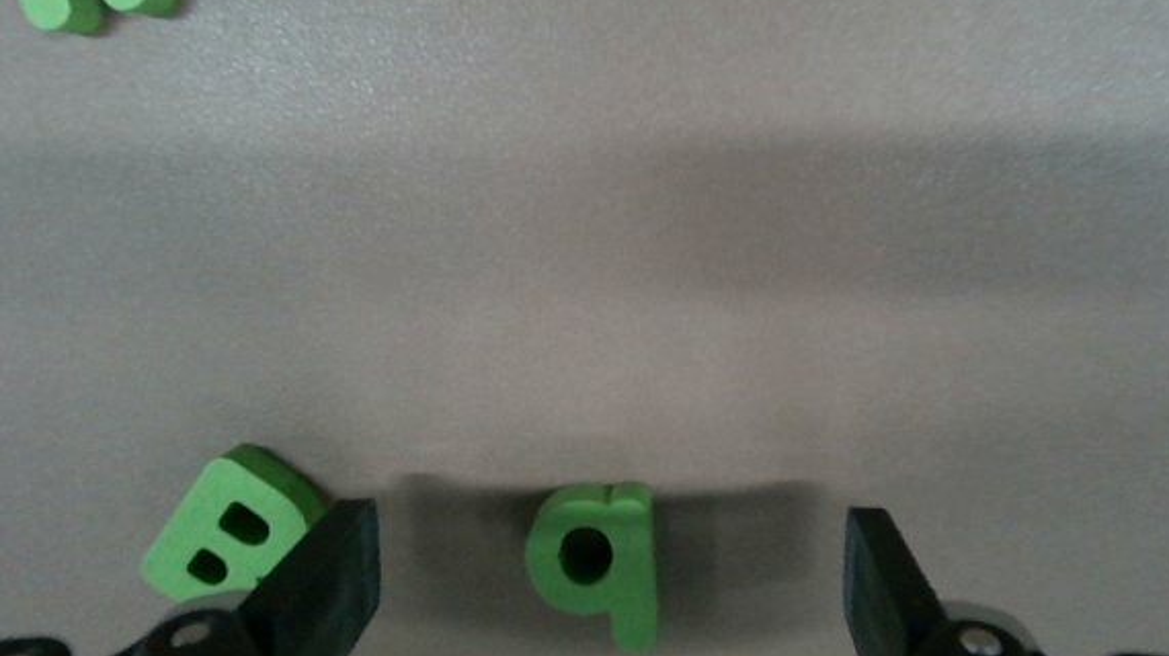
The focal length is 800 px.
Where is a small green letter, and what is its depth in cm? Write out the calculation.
Location: (589, 554)
Opposite edges: (530, 572), (655, 566)
Apparent size = √((655 - 530)² + (572 - 566)²) = 125 px
Real size ≈ 2.4 cm
Distance from the camera = focal length × real size / apparent size = 800 × 2.4 / 125 = 15.4 cm
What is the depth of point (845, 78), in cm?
14.6
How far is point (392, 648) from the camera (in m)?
0.163
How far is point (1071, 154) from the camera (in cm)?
14.7
